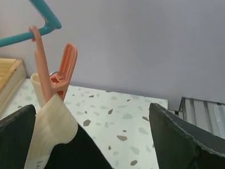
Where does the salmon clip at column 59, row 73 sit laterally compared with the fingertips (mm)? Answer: Left: 26 mm
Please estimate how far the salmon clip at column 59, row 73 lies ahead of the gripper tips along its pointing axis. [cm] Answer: 2.8 cm
